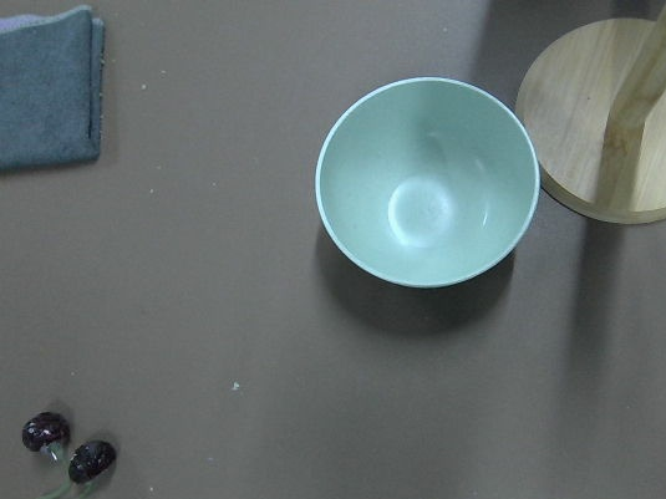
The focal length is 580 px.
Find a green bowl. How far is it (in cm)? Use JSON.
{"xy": [427, 173], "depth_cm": 39.2}
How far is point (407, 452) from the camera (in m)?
0.366
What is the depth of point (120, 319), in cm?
39.8
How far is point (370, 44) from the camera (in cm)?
42.8
